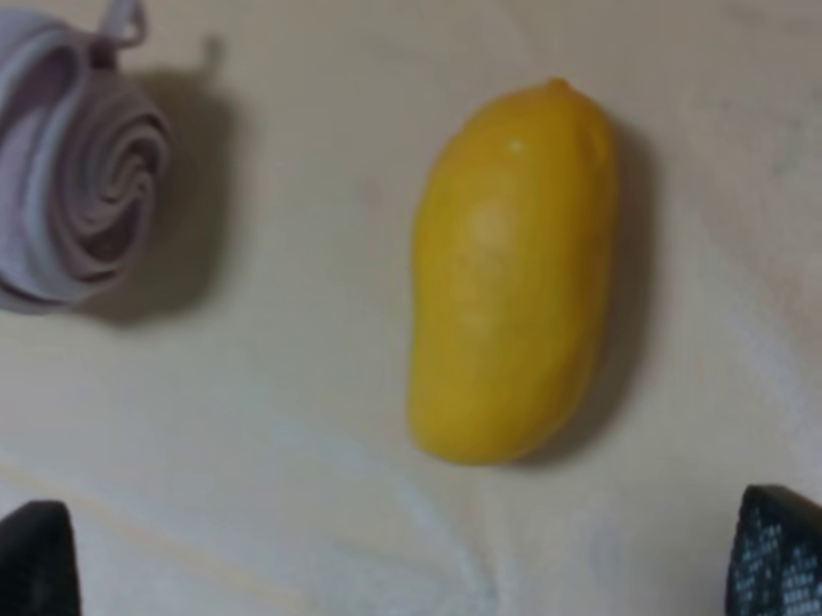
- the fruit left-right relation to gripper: right
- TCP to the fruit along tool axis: 13.1 centimeters
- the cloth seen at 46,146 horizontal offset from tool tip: 9.5 centimeters to the left
